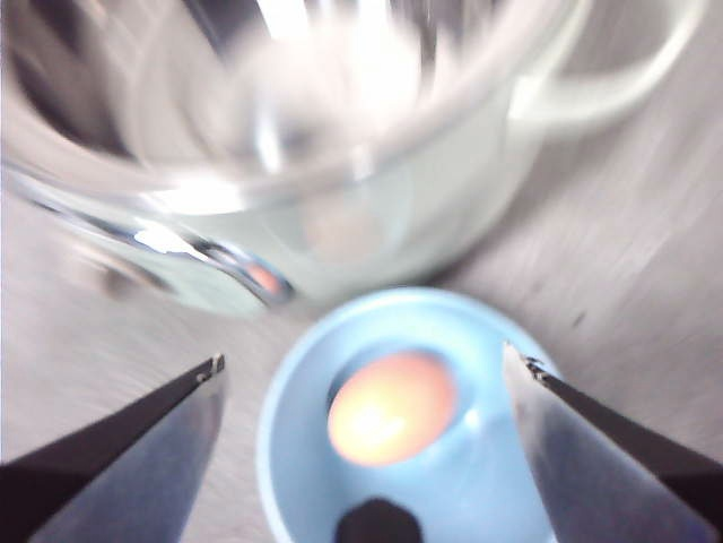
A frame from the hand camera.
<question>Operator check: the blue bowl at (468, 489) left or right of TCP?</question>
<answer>right</answer>
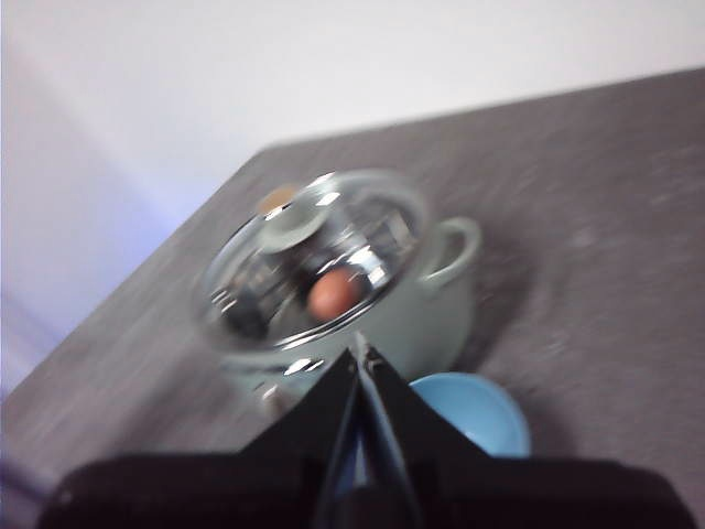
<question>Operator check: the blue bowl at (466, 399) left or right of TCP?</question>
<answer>right</answer>
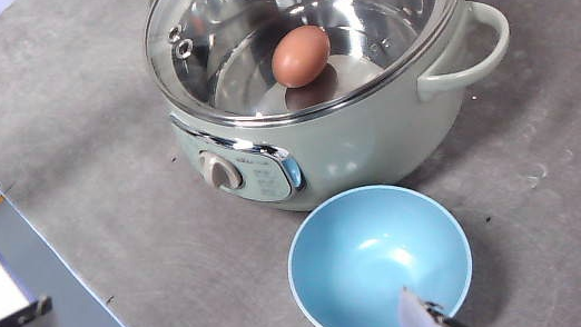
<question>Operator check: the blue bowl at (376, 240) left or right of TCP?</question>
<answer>right</answer>
